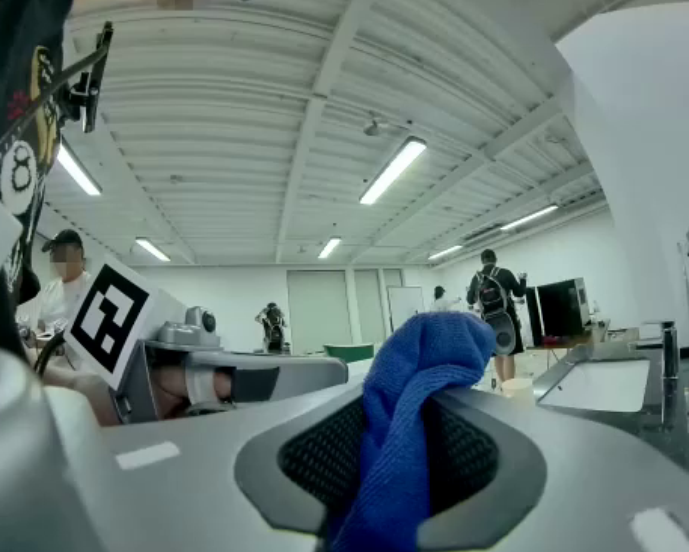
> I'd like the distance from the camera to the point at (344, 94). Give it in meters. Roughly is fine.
1.6 m
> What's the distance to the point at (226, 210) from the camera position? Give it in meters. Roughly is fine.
3.4 m
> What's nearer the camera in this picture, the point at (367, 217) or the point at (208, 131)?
the point at (208, 131)
